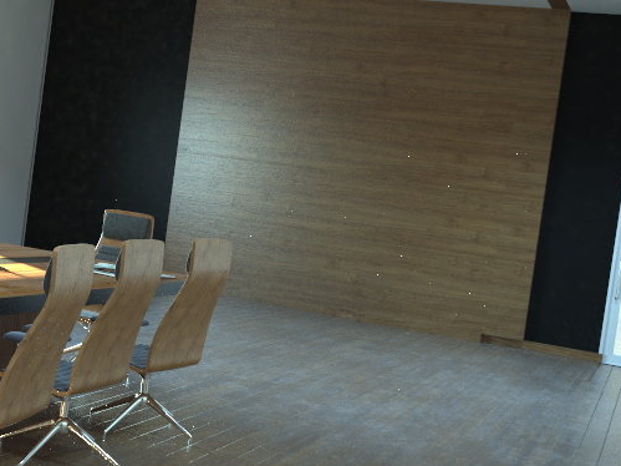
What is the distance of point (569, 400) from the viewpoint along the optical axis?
30.5 feet

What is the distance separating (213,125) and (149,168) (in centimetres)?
105

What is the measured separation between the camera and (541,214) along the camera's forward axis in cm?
1227

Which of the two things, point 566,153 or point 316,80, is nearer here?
point 566,153

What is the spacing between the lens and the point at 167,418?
5.99 meters

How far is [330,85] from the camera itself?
12.9 metres

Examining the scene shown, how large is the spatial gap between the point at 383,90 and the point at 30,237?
5.08 metres

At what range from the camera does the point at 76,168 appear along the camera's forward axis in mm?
14092

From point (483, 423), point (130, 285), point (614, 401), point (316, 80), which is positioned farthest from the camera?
point (316, 80)

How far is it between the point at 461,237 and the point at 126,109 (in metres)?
4.55

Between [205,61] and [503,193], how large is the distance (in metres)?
3.93

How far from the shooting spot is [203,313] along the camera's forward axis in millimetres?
6064

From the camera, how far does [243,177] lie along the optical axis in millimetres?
13263

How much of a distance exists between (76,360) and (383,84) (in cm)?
835

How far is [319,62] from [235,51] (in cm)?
107

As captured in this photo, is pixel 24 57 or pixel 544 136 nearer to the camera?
pixel 544 136

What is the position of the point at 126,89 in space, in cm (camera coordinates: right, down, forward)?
(-234, -183, 1387)

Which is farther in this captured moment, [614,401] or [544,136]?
[544,136]

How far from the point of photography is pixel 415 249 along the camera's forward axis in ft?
41.4

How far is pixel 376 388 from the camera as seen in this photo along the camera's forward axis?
8.55 meters

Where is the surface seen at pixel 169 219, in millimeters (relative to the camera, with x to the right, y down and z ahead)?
(-1743, -163, 13568)

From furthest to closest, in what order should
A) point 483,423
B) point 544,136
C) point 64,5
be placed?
1. point 64,5
2. point 544,136
3. point 483,423

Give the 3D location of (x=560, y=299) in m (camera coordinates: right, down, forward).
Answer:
(2.70, 0.72, 12.22)
